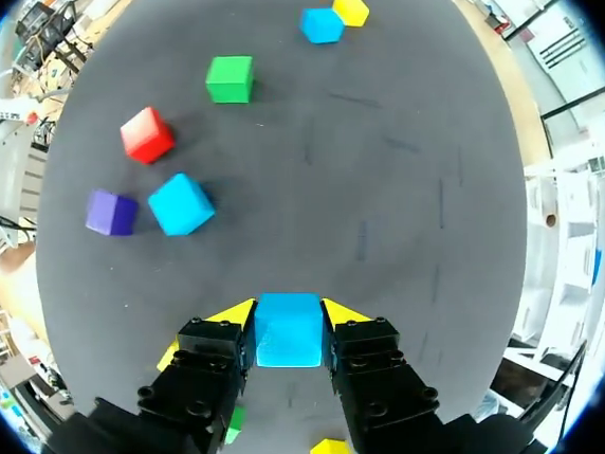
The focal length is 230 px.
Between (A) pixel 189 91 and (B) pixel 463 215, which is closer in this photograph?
(A) pixel 189 91

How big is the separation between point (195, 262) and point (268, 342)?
3.80 inches

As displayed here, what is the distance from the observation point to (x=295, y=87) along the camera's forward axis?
0.538 feet

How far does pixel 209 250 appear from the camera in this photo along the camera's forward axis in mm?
154

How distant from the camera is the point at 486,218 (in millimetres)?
185

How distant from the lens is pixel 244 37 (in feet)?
0.52

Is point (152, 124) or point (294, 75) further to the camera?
point (294, 75)

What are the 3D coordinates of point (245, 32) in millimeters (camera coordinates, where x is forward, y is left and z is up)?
(159, 57, 200)

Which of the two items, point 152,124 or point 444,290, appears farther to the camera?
point 444,290

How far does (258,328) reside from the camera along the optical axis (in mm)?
85

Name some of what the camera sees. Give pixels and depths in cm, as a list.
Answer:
- dark table [416, 186]: 17.4 cm
- held blue cube [289, 334]: 8.4 cm

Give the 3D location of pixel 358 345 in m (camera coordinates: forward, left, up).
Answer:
(0.067, -0.019, -0.040)

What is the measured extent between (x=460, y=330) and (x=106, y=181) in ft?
1.26

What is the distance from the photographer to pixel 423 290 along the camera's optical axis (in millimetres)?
173

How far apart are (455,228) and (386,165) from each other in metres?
0.09

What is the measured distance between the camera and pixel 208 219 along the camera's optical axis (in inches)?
6.06

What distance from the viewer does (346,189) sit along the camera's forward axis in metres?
0.17

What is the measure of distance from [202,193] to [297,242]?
7.8 cm
